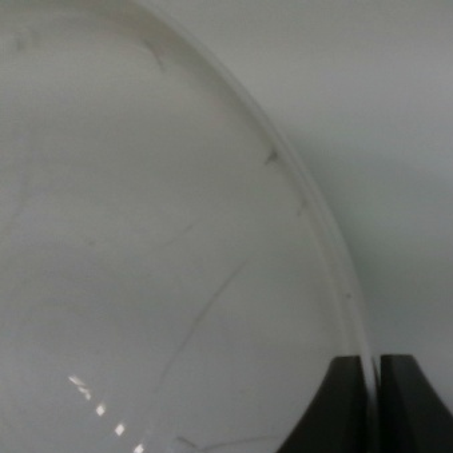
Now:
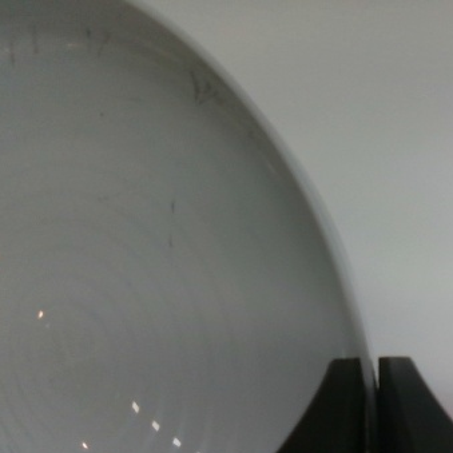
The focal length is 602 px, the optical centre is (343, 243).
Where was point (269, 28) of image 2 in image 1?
out of view
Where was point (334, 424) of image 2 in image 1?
on the gripper
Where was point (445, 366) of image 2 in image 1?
out of view
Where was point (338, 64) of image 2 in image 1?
out of view
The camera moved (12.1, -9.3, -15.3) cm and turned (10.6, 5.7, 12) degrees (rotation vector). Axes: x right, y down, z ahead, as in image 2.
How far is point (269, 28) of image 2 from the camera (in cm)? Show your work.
In image 1: out of view, so can't triangulate
Depth ≈ 34.1 cm
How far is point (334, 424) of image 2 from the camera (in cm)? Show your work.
In image 1: it moves with the camera, so can't triangulate
Depth ≈ 8.8 cm
